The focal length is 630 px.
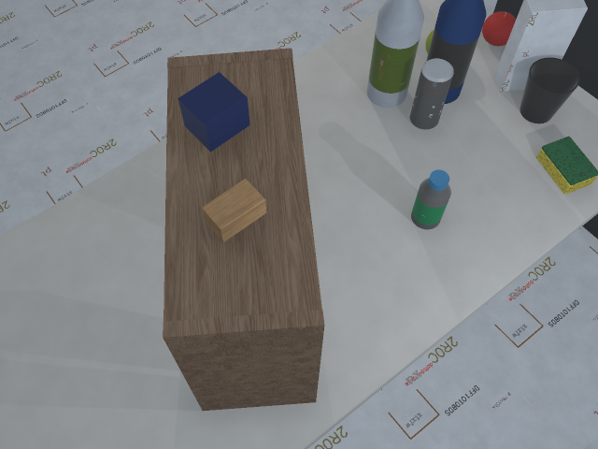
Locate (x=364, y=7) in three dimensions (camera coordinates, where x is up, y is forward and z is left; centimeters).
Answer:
(81.2, 236.4, -24.5)

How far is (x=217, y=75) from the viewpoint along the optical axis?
744 mm

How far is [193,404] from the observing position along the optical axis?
917mm

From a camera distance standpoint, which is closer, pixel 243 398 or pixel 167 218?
pixel 167 218

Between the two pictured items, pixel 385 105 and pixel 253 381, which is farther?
pixel 385 105

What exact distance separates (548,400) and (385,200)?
88.8cm

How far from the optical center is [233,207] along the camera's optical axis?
68.0cm

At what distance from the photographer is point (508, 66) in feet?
3.806

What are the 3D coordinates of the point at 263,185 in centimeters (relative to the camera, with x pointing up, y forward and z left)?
(4.5, 73.0, 4.1)

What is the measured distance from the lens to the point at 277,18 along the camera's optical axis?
2336 millimetres

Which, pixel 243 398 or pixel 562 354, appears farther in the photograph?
pixel 562 354

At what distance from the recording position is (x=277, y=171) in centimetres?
74.0

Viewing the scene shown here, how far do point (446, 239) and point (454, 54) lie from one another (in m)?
0.318

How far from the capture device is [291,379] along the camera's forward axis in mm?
806

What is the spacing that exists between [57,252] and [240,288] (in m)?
0.511

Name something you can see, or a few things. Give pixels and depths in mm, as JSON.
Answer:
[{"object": "box", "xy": [537, 38], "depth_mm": 1101}, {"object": "sponge", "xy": [567, 165], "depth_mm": 1089}, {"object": "block", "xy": [234, 210], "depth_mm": 678}]

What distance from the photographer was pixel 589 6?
1471 mm

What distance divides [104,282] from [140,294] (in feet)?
0.216
